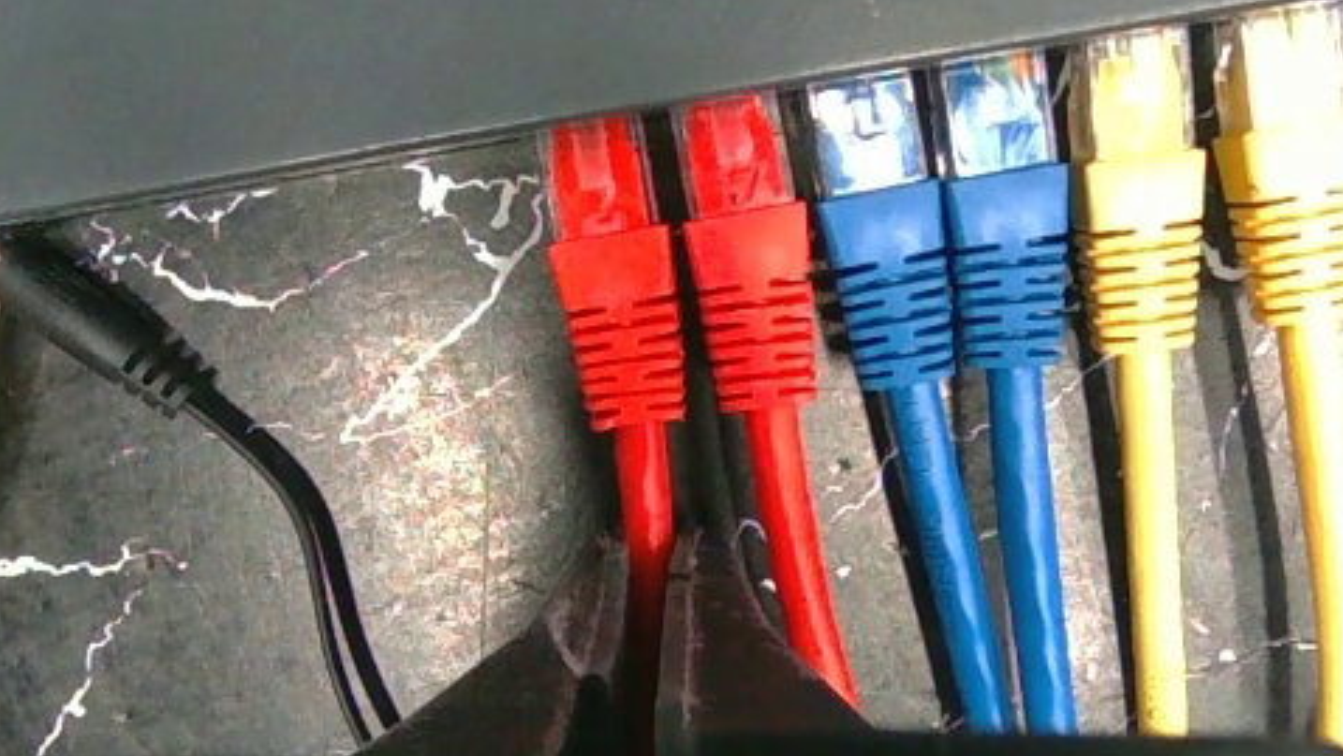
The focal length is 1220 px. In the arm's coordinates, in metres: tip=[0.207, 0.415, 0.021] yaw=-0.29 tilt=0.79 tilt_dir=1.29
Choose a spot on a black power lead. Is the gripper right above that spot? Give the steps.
Black power lead: at (49, 293)
Where the gripper would land: (656, 549)
Error right in the picture: about -0.069 m
Error up in the picture: about 0.033 m
Picture right, in the arm's axes = (cos(yaw), sin(yaw)) = (cos(-0.29), sin(-0.29)) = (0.958, -0.286)
Picture up, in the arm's axes = (-sin(yaw), cos(yaw)) = (0.286, 0.958)
Move = error right * picture right + error up * picture up = -0.069 * (0.958, -0.286) + 0.033 * (0.286, 0.958) = (-0.057, 0.051) m
Goal = tip + move = (0.207, 0.415) + (-0.057, 0.051) = (0.150, 0.466) m
Distance to move = sqrt((-0.057)^2 + 0.051^2) = 0.076 m
Lined up (within 0.02 m)? 0.076 >= 0.02, so no
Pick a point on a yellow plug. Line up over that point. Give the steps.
Yellow plug: at (1291, 147)
Where the gripper would land: (656, 549)
Error right in the picture: about 0.070 m
Error up in the picture: about 0.047 m
Picture right, in the arm's axes = (cos(yaw), sin(yaw)) = (cos(-0.29), sin(-0.29)) = (0.958, -0.286)
Picture up, in the arm's axes = (-sin(yaw), cos(yaw)) = (0.286, 0.958)
Move = error right * picture right + error up * picture up = 0.070 * (0.958, -0.286) + 0.047 * (0.286, 0.958) = (0.081, 0.025) m
Goal = tip + move = (0.207, 0.415) + (0.081, 0.025) = (0.288, 0.440) m
Distance to move = sqrt(0.081^2 + 0.025^2) = 0.085 m
Lined up before moving (within 0.02 m)? 0.085 >= 0.02, so no
